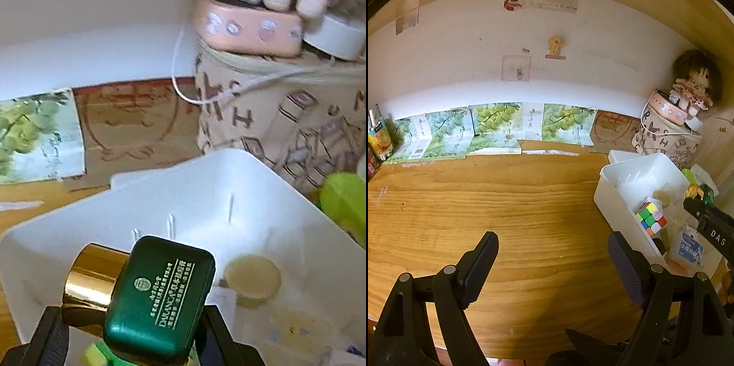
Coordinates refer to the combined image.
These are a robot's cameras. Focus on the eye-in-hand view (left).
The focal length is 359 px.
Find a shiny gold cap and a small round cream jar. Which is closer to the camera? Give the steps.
Shiny gold cap: at (95, 284), depth ≈ 10.3 cm
Small round cream jar: at (254, 277), depth ≈ 30.7 cm
Compare the depths: 10.3 < 30.7
Closer: shiny gold cap
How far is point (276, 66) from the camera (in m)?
0.291
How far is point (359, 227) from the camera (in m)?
0.285
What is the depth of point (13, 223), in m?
0.407
